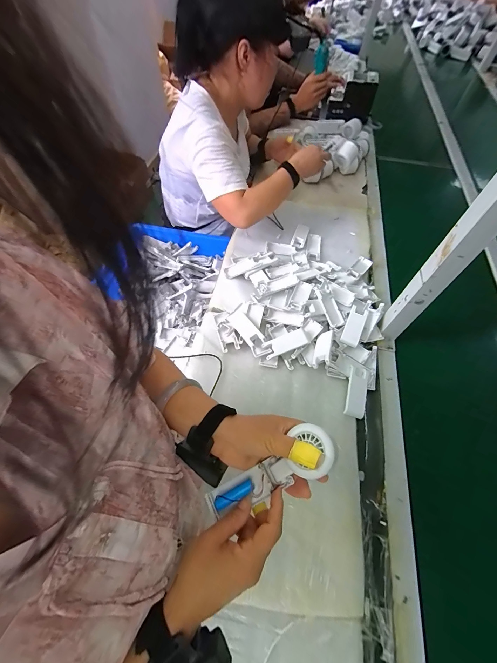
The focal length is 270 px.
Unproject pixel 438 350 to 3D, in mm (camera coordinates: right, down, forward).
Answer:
(501, 49, 710)

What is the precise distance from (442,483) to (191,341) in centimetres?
76.2

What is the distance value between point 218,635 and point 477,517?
71.1 centimetres

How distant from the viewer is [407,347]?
2.403 feet

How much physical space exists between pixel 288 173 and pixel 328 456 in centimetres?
68.2

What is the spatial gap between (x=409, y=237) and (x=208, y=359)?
4.167ft

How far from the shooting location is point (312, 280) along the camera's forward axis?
0.659 meters

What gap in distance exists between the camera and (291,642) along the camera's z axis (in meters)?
0.377

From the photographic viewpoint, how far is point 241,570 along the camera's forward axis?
10.34 inches

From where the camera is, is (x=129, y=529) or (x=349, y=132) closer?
(x=129, y=529)

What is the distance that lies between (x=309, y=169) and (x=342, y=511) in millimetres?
821

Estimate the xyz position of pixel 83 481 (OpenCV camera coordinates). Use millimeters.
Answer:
(-124, 113, 204)

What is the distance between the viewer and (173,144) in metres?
0.739

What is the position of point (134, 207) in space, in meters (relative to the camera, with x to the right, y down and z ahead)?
(-0.871, -0.946, 2.051)

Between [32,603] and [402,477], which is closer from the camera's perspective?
[32,603]

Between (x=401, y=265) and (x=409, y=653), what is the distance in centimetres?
146.6

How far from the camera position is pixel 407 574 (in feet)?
1.395

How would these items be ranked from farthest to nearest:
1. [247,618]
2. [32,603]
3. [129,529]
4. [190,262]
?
[190,262] → [247,618] → [129,529] → [32,603]

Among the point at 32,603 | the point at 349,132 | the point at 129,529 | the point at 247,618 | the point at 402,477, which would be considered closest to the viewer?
the point at 32,603

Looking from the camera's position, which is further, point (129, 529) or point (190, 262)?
point (190, 262)

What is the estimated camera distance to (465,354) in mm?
695

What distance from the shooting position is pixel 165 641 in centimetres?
23.5

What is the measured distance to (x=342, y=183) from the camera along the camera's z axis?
0.944 metres
